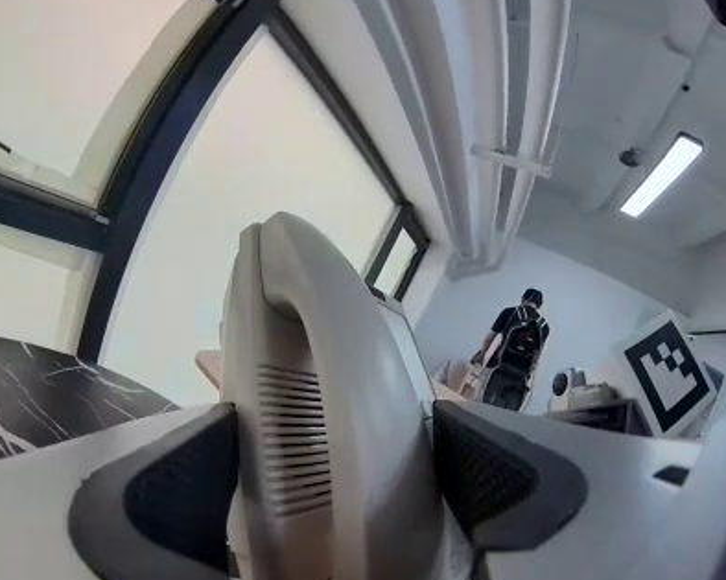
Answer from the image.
### Based on this photo, what's the distance between the spot at pixel (x=389, y=192) and the handset at (x=308, y=444) in inches?
77.0 in

### i need the depth for the handset at (x=308, y=444)
Use inches.
4.1 in

### How far away from the viewer does the spot at pixel (x=553, y=367) sit in inches?
116.7 in

### What's the camera's distance to the spot at pixel (x=157, y=126) in inches?
21.3 in

### Seen from the camera, which is farther off, the spot at pixel (x=389, y=192) or the spot at pixel (x=432, y=41)?
the spot at pixel (x=389, y=192)

